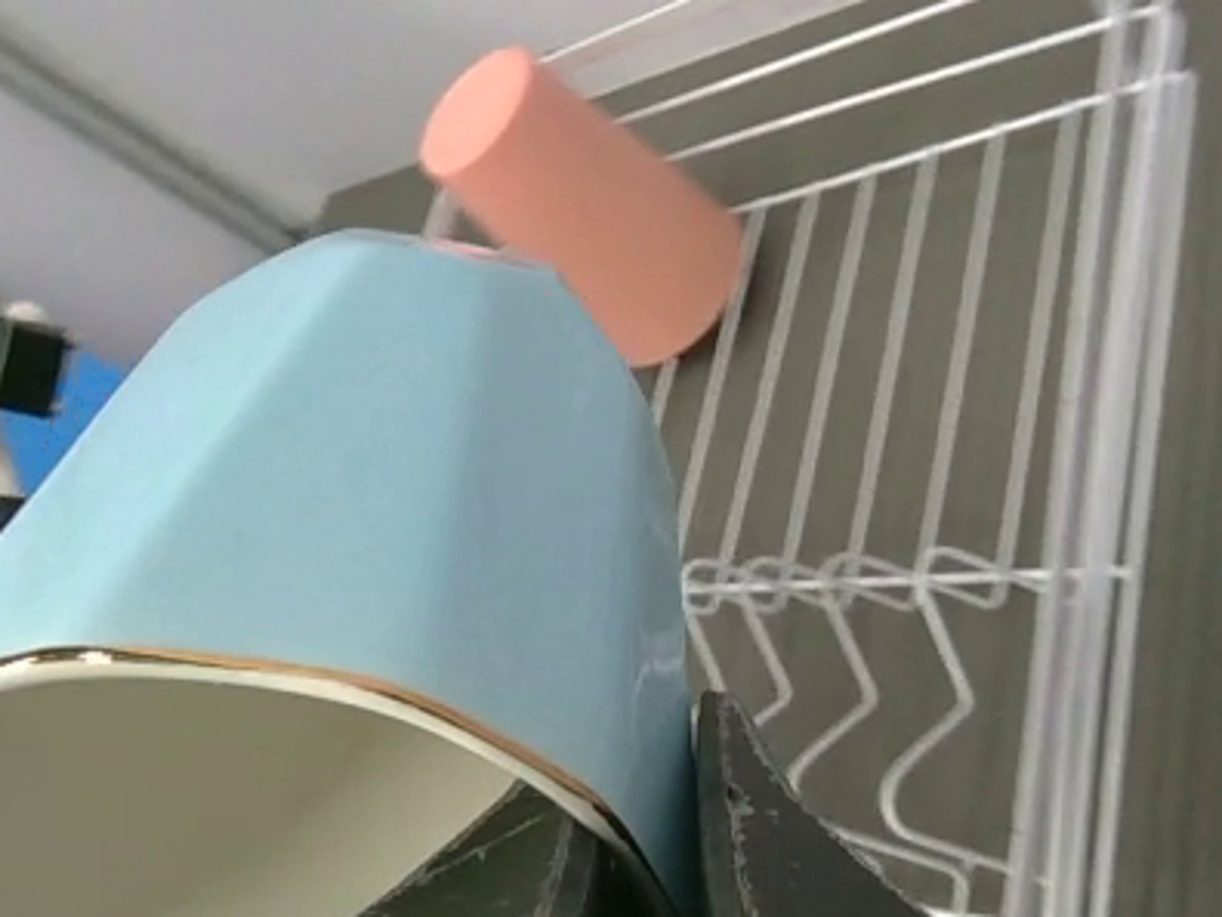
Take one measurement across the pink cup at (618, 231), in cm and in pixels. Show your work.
Real span ≈ 14.4 cm
Endpoints: (457, 81), (714, 321)
Span in the image = √((714 − 457)² + (321 − 81)²) = 352 px
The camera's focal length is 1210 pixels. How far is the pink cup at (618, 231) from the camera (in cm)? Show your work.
Depth = focal length × real span ÷ span in the image = 1210 × 14.4 ÷ 352 = 49.5 cm
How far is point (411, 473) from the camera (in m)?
0.117
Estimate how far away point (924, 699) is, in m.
0.420
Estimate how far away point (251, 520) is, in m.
0.106
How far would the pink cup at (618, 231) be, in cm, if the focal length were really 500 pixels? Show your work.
Depth = focal length × real span ÷ span in the image = 500 × 14.4 ÷ 352 = 20.5 cm
